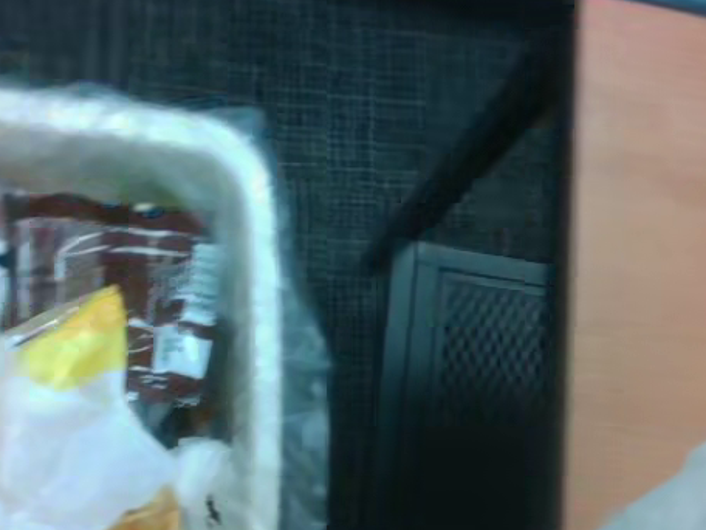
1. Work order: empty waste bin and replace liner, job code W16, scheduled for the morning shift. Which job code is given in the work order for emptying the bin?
The job code is W16.
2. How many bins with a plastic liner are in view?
Just one.
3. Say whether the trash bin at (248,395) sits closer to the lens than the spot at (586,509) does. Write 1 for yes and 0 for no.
0
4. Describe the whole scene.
A pale, lined bin on the left holds crumpled wrappers, including brown packaging and a white and yellow piece. It stands on a dark patterned floor, with a grey-framed mesh panel and a dark slanted bar nearby. A light wood-coloured surface runs down the right side, and the picture is rather blurry.
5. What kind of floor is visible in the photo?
The floor is dark and has a woven, carpet-like pattern of fine lighter lines.
